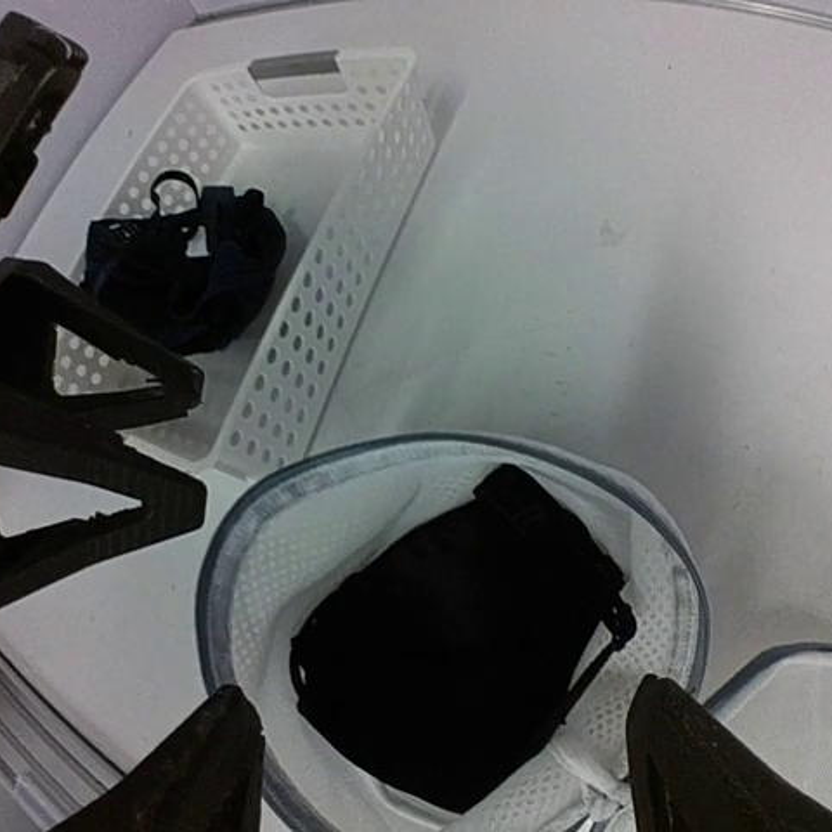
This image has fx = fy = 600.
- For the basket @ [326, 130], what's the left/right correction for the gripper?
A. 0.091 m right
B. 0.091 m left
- B
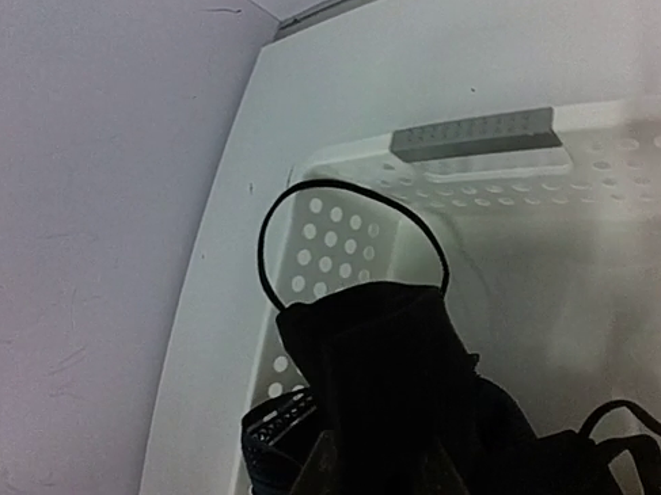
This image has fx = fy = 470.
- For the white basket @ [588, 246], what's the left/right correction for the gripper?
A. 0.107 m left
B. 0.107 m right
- B
